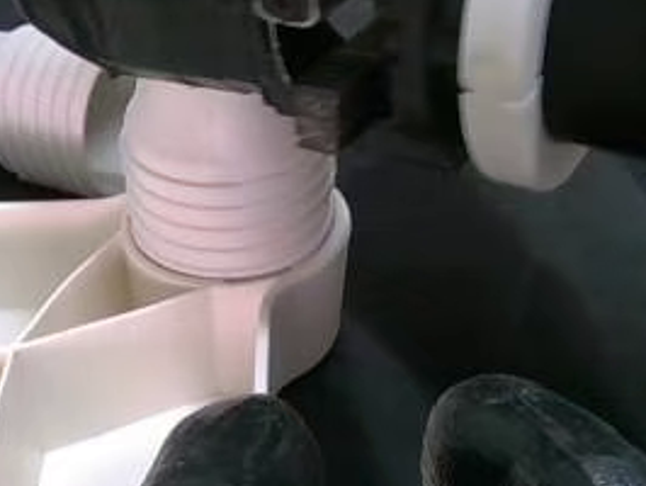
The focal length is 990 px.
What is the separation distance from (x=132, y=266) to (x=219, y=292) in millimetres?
23

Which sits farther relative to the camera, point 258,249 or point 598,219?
point 598,219

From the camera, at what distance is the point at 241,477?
78mm

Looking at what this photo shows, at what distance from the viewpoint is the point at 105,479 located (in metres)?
0.190

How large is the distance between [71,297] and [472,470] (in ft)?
0.464

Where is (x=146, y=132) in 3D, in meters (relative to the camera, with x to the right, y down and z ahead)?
(-0.037, -0.022, 0.201)

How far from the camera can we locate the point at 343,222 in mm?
230

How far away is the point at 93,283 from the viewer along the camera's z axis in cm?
21.5

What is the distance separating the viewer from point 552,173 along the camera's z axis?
0.149 m

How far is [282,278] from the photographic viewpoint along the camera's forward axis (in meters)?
0.213

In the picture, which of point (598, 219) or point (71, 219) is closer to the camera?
point (71, 219)

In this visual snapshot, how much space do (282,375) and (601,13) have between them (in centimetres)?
12.1

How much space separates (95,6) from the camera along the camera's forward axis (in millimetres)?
167

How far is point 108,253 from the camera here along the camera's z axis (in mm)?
219

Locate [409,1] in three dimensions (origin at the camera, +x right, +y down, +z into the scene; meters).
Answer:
(0.011, -0.033, 0.141)

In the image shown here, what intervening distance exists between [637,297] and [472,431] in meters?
0.192

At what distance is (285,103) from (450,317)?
0.117 meters

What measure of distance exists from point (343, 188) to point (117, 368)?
122 mm

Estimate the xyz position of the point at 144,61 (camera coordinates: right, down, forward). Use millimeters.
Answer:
(-31, -30, 170)

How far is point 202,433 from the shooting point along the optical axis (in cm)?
8.7
